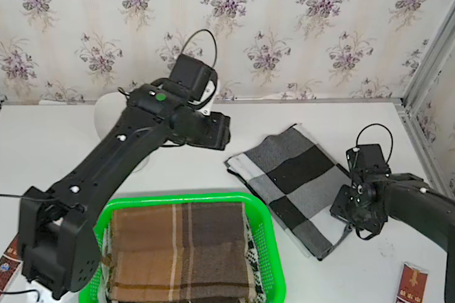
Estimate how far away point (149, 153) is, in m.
0.624
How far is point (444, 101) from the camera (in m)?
1.139
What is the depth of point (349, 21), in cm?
109.3
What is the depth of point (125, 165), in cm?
58.0
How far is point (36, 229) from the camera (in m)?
0.539
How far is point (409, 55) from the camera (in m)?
1.168
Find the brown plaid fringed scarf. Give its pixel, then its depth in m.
(199, 256), 0.841 m
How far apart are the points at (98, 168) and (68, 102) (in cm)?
74.1
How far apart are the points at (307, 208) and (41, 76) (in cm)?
77.4
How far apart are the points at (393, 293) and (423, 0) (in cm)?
68.0
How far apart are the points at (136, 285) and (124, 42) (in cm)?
62.0
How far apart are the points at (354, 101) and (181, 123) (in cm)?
80.1
